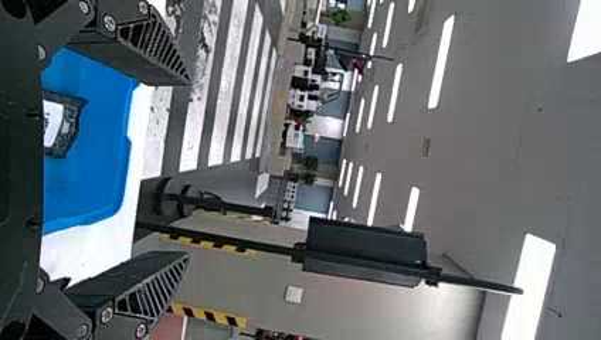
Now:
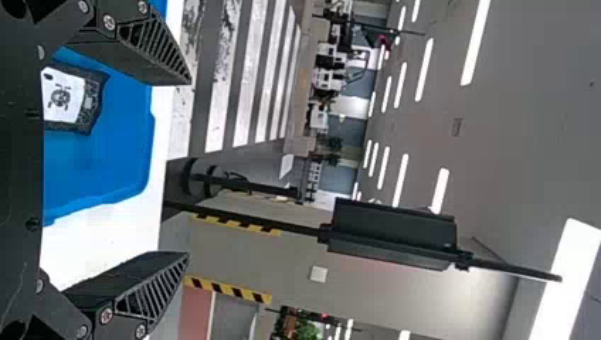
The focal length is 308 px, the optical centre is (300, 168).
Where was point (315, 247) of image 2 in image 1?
[290, 266]
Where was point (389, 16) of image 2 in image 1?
[360, 41]
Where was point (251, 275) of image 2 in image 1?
[226, 298]
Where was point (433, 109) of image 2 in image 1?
[403, 130]
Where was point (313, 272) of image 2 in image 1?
[289, 293]
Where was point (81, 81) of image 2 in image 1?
[60, 107]
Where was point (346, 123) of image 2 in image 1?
[321, 143]
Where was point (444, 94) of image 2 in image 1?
[413, 116]
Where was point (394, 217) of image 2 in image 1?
[366, 235]
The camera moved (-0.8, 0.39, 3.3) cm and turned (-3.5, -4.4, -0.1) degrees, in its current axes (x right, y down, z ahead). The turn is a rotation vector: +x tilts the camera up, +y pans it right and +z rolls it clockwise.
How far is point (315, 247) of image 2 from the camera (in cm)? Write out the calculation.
In image 1: (290, 266)
Lens distortion: small
Corrected for the turn = (290, 266) rotated by (3.5, 4.4, 0.1) degrees = (313, 246)
Disparity in x = 313 - 315 = -2 px, too small to triangulate
Depth by eye ≈ 254.2 cm
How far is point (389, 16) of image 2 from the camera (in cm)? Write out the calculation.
In image 1: (360, 41)
Lens distortion: small
Corrected for the turn = (360, 41) rotated by (3.5, 4.4, 0.1) degrees = (387, 16)
Disparity in x = 387 - 389 = -2 px, too small to triangulate
Depth by eye ≈ 1051.9 cm
